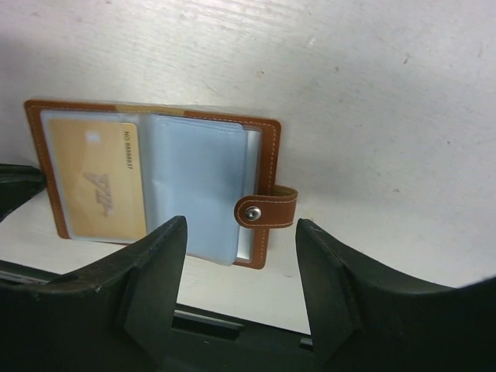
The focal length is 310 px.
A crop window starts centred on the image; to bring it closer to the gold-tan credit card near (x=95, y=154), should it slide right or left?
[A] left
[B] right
A

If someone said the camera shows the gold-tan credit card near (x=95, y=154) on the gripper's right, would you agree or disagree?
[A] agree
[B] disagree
B

